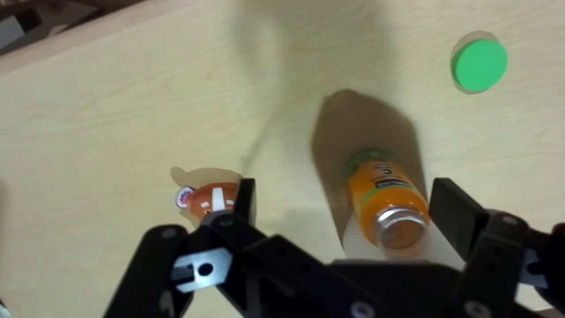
Would you say the spot at (96,27) sits under 680 millimeters away from the camera?

Yep.

the depth at the spot at (423,178), in millimeters?

547 millimeters.

Tell me if the spot at (528,13) is beyond 900 millimeters from the camera.

Nope.

distance camera the spot at (287,60)
Give it in millimeters.

480 millimeters.

